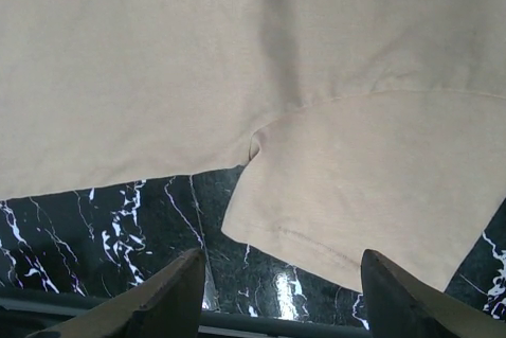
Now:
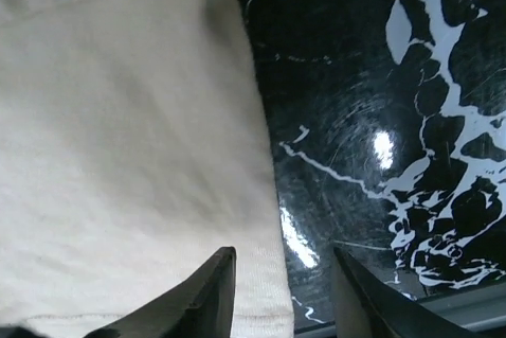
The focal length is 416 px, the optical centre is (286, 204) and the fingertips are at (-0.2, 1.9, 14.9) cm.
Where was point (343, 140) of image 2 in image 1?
[497, 220]
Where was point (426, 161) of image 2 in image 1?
out of view
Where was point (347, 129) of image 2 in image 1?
[502, 216]
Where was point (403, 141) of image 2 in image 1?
out of view
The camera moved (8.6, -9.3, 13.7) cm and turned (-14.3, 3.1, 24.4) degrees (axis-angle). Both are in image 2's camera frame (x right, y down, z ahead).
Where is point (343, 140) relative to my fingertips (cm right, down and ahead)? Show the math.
In image 1: (497, 220)
Lens distortion: small
With the camera's turn undone = (497, 220) rotated by (14.3, -3.1, -24.4) degrees = (445, 32)
Disparity in y = 32 - 140 = -108 px
Pixels from centre = 32 - 204 = -172 px
Depth = (focal length * move down - pixels from centre * move ahead) / disparity = (416 * (-9.3) - (-172) * 13.7) / (-108) = (-3868.8 - (-2356.4)) / (-108) = -1512.4 / (-108) = 14.0 cm
Right of the camera = (x - centre x) * depth / focal length = (343 - 286) * 14.0 / 416 = 1.9 cm
Down from the camera = (y - centre y) * depth / focal length = (140 - 204) * 14.0 / 416 = -2.2 cm
Offset = (right, down, depth) - fingertips = (1.9, -2.2, 14.0) - (-0.2, 1.9, 14.9) = (2.1, -4.1, -0.9) cm
Between the fingers? no
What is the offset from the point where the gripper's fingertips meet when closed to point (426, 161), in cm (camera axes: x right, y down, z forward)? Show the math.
In image 1: out of view, so can't triangulate
Depth by eye ≈ 14.2 cm
Right of the camera = (x - centre x) * depth / focal length = (426 - 286) * 14.2 / 416 = 4.8 cm
Down from the camera = (y - centre y) * depth / focal length = (161 - 204) * 14.2 / 416 = -1.5 cm
Offset = (right, down, depth) - fingertips = (4.8, -1.5, 14.2) - (-0.2, 1.9, 14.9) = (5.0, -3.4, -0.7) cm
Between the fingers? no
